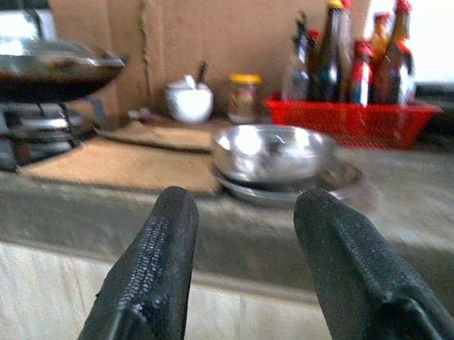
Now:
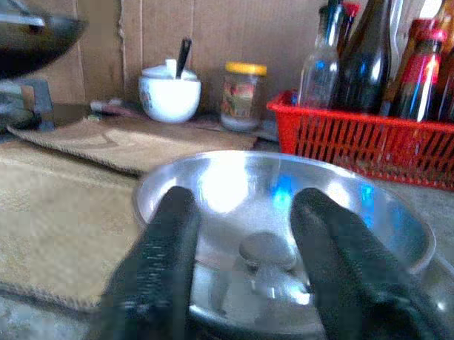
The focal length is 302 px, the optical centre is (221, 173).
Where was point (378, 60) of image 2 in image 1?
[334, 68]
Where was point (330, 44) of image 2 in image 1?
[301, 60]
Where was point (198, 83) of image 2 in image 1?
[211, 92]
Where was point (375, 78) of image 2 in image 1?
[333, 80]
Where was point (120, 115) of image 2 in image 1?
[153, 120]
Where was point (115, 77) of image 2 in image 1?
[142, 92]
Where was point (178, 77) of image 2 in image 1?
[196, 87]
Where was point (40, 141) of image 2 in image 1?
[120, 136]
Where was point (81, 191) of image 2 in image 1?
[159, 160]
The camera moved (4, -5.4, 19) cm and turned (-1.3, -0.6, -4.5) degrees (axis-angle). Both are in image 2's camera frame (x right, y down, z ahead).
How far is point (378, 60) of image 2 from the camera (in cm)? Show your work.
Same point in image 1: (334, 68)
Lens distortion: small
Corrected for the turn = (334, 68) rotated by (1.3, 0.6, 4.5) degrees = (347, 69)
Parallax in x = 347 - 378 = -31 px
Pixels from centre = 347 - 221 = 126 px
Depth = (focal length * move right - pixels from centre * move ahead) / parallax = (302 * 4 - 126 * 19) / (-31) = (1208 - 2394) / (-31) = -1186 / (-31) = 38.3 cm
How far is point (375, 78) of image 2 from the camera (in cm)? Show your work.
Same point in image 1: (333, 80)
Lens distortion: small
Corrected for the turn = (333, 80) rotated by (1.3, 0.6, 4.5) degrees = (345, 81)
Parallax in x = 345 - 375 = -30 px
Pixels from centre = 345 - 221 = 124 px
Depth = (focal length * move right - pixels from centre * move ahead) / parallax = (302 * 4 - 124 * 19) / (-30) = (1208 - 2356) / (-30) = -1148 / (-30) = 38.3 cm
